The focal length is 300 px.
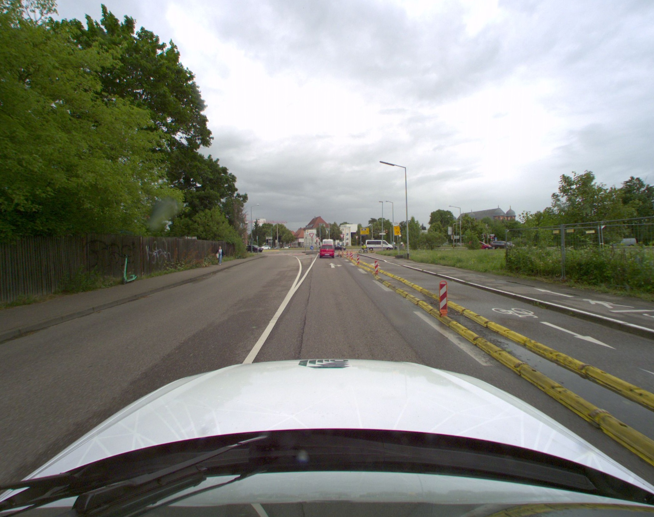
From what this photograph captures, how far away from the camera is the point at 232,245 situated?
35928mm

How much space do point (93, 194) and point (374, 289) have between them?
9.00 metres

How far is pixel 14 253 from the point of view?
8069mm

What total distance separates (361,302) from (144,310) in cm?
552

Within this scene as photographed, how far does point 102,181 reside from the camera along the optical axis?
7.98 meters

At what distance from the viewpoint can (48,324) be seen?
20.3 feet

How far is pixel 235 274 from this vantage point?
1719cm

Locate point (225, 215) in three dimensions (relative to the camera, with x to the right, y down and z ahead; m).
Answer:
(-14.61, -6.12, 42.45)

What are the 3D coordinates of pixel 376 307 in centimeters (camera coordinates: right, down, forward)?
(117, 115, 746)

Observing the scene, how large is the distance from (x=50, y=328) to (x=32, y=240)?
436 cm

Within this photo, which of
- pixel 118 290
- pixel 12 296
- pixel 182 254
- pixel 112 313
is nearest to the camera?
pixel 112 313

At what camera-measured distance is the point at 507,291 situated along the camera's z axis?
919 centimetres

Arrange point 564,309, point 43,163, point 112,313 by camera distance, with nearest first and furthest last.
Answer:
point 43,163
point 564,309
point 112,313

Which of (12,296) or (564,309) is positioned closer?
(564,309)

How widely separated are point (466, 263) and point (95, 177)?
17.5 metres

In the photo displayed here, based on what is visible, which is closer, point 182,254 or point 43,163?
point 43,163

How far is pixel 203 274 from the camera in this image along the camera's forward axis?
54.1 feet

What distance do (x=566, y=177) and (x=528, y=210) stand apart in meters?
7.59

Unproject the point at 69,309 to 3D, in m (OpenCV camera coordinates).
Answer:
(-6.39, 1.24, 7.37)

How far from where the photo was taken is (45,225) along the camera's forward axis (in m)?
8.56

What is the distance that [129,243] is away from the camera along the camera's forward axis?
13816 mm

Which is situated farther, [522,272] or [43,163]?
[522,272]

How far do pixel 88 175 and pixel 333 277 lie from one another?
9450 millimetres
